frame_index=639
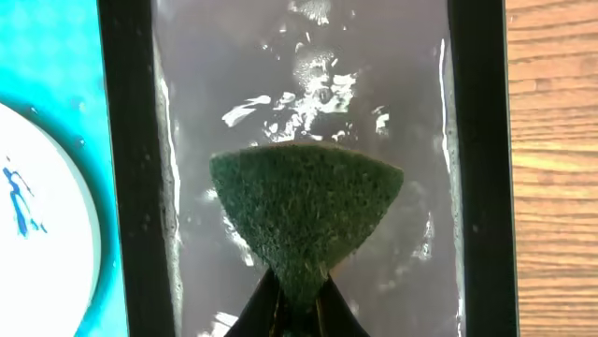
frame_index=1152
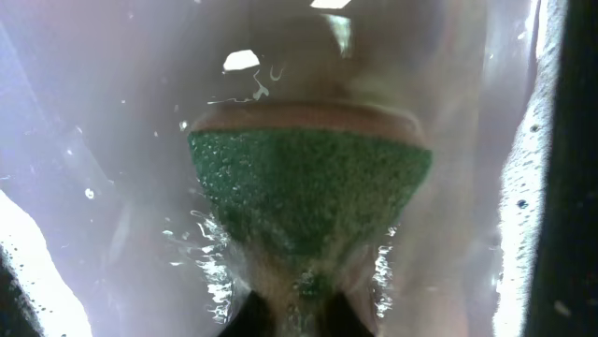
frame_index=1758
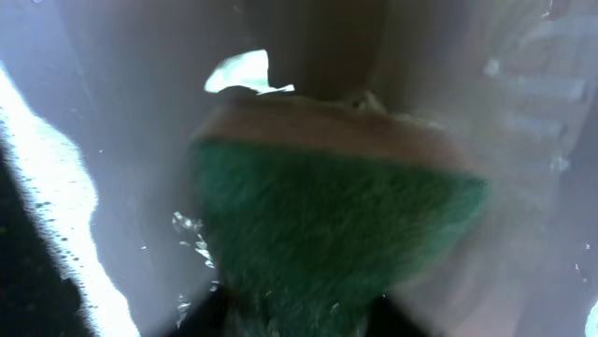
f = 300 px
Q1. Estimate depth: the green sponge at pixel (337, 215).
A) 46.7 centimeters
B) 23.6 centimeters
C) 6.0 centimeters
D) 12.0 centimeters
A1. C)

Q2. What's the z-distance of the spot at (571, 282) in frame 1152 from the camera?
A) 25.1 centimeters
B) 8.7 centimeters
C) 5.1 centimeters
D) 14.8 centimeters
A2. B)

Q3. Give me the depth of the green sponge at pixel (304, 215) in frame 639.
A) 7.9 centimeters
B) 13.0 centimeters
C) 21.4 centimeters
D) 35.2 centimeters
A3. A)

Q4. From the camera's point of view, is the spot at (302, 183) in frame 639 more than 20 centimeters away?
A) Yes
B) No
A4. B)

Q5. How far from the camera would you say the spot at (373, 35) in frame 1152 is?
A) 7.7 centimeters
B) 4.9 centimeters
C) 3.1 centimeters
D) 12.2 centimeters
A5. A)

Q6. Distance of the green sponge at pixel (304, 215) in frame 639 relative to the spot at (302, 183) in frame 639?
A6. 0.8 centimeters.

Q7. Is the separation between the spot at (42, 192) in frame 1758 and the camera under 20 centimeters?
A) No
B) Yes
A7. B)

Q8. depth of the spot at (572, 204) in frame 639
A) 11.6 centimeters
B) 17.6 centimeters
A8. B)

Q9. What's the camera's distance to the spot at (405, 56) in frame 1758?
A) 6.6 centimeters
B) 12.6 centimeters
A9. A)

